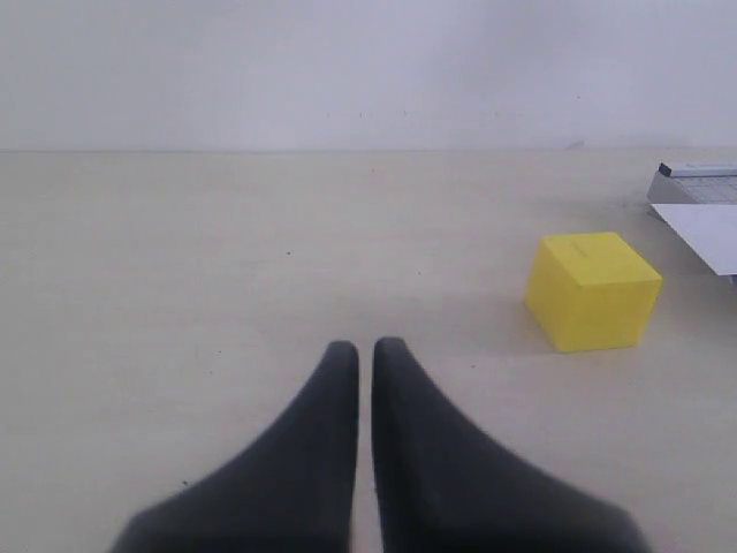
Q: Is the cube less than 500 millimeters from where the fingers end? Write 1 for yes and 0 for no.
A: 1
